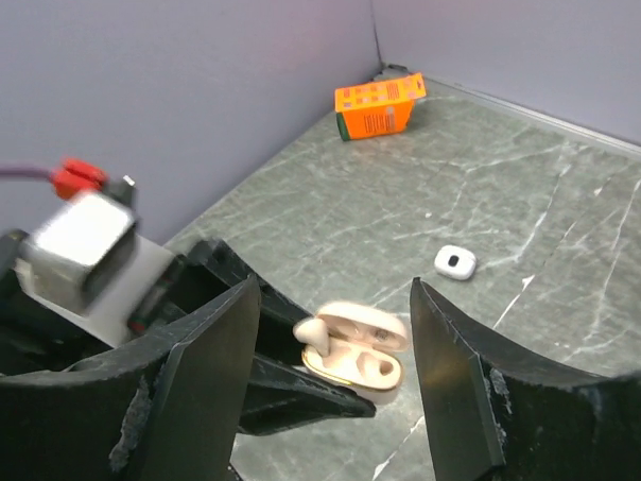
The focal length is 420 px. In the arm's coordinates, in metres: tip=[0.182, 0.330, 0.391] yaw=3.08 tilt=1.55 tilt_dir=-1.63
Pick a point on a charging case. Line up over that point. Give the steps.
Charging case: pixel (364, 333)
Where the gripper would land: (373, 377)
Gap right in the picture ≈ -0.003 m
Gap up in the picture ≈ 0.023 m
Picture right, in the arm's axes = (cos(yaw), sin(yaw)) = (cos(3.08), sin(3.08)) = (-0.998, 0.062)
Picture up, in the arm's axes = (-sin(yaw), cos(yaw)) = (-0.062, -0.998)
Move = gap right · picture right + gap up · picture up = -0.003 · (-0.998, 0.062) + 0.023 · (-0.062, -0.998) = (0.002, -0.023) m
Target = tip + move = (0.182, 0.330) + (0.002, -0.023) = (0.184, 0.307) m
Distance to move = √(0.002² + (-0.023)²) = 0.023 m
Lined up before the move (within 0.02 m)? 0.023 ≥ 0.02, so no
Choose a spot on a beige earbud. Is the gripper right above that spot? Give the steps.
Beige earbud: pixel (310, 331)
Where the gripper would land: (373, 377)
Gap right in the picture ≈ -0.031 m
Gap up in the picture ≈ 0.022 m
Picture right, in the arm's axes = (cos(yaw), sin(yaw)) = (cos(3.08), sin(3.08)) = (-0.998, 0.062)
Picture up, in the arm's axes = (-sin(yaw), cos(yaw)) = (-0.062, -0.998)
Move = gap right · picture right + gap up · picture up = -0.031 · (-0.998, 0.062) + 0.022 · (-0.062, -0.998) = (0.030, -0.024) m
Target = tip + move = (0.182, 0.330) + (0.030, -0.024) = (0.212, 0.306) m
Distance to move = √(0.030² + (-0.024)²) = 0.038 m
Lined up (within 0.02 m)? 0.038 ≥ 0.02, so no
